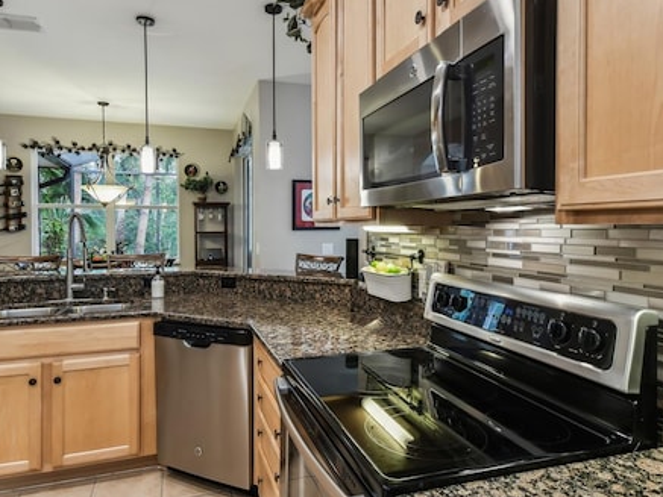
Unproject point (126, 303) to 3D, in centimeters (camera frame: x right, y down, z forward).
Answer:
(-124, 33, 278)

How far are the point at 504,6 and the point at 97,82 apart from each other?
4763 millimetres

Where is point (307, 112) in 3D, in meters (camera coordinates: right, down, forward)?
(-0.25, -1.35, 4.55)

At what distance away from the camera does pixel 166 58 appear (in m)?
3.95

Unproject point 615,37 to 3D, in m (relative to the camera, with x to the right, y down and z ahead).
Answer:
(0.45, -0.34, 0.75)

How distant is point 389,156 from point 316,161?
2.68ft

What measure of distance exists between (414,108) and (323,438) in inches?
34.1

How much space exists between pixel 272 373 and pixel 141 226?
18.2 feet

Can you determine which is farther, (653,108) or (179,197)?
(179,197)

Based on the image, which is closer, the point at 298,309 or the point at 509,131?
the point at 509,131

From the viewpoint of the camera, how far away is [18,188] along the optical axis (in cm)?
595

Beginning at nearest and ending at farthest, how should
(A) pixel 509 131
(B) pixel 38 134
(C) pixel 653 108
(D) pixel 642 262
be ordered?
(C) pixel 653 108 < (A) pixel 509 131 < (D) pixel 642 262 < (B) pixel 38 134

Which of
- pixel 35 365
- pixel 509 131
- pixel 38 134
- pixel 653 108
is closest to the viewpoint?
pixel 653 108

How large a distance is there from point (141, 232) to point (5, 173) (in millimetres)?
1849

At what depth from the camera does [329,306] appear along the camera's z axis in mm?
2529

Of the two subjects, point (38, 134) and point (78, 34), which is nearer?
point (78, 34)

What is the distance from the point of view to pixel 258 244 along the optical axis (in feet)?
15.2

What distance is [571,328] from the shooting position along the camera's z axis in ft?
3.59

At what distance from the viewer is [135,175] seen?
668 cm

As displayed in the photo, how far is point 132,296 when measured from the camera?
295cm

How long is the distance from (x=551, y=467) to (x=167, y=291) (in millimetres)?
2569

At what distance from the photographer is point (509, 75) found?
88 centimetres

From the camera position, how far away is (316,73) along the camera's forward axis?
2169mm
